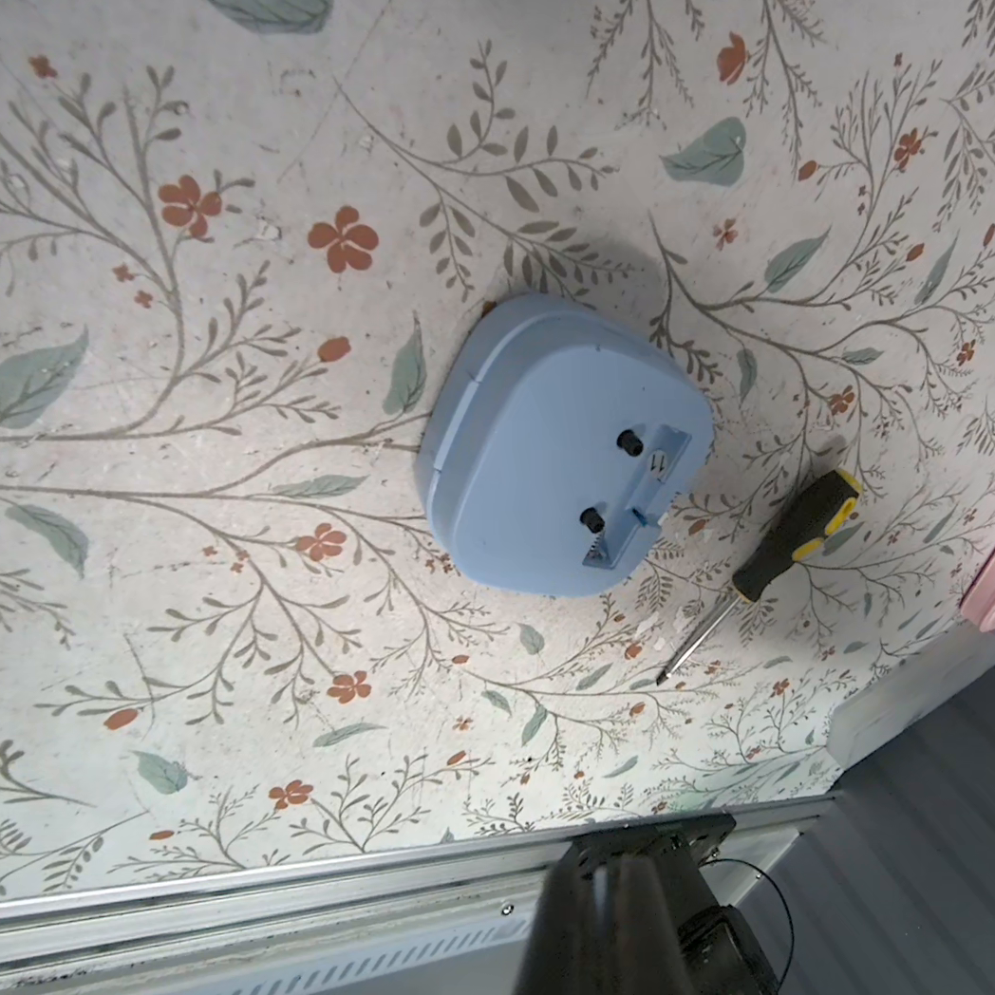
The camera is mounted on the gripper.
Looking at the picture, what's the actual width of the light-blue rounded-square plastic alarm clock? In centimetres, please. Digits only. 9.0
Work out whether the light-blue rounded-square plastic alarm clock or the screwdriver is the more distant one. screwdriver
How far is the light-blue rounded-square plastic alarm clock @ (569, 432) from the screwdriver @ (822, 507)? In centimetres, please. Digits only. 18.2
